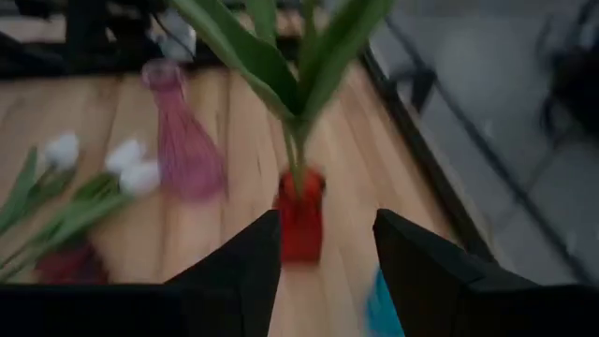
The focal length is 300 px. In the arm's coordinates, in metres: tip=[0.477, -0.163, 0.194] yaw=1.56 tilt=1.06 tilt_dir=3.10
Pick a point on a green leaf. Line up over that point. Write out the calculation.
Green leaf: at (246, 52)
Going straight down, the gripper lands: below the image
Gap right in the image ~ -0.035 m
Gap up in the image ~ 0.061 m
Image right, in the arm's axes = (cos(yaw), sin(yaw)) = (cos(1.56), sin(1.56)) = (0.011, 1.000)
Image up, in the arm's axes = (-sin(yaw), cos(yaw)) = (-1.000, 0.011)
Move = gap right * image right + gap up * image up = -0.035 * (0.011, 1.000) + 0.061 * (-1.000, 0.011) = (-0.061, -0.034) m
New position = tip + move = (0.477, -0.163) + (-0.061, -0.034) = (0.416, -0.197) m
Length of the move = sqrt((-0.061)**2 + (-0.034)**2) = 0.070 m
Lined up already (within 0.02 m)? 0.070 >= 0.02, so no
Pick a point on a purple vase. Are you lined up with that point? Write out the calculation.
Purple vase: at (190, 160)
Going straight down, the gripper lands: below the image
Gap right in the image ~ -0.116 m
Gap up in the image ~ 0.145 m
Image right, in the arm's axes = (cos(yaw), sin(yaw)) = (cos(1.56), sin(1.56)) = (0.011, 1.000)
Image up, in the arm's axes = (-sin(yaw), cos(yaw)) = (-1.000, 0.011)
Move = gap right * image right + gap up * image up = -0.116 * (0.011, 1.000) + 0.145 * (-1.000, 0.011) = (-0.146, -0.114) m
New position = tip + move = (0.477, -0.163) + (-0.146, -0.114) = (0.331, -0.277) m
Length of the move = sqrt((-0.146)**2 + (-0.114)**2) = 0.185 m
Lined up (within 0.02 m)? 0.185 >= 0.02, so no
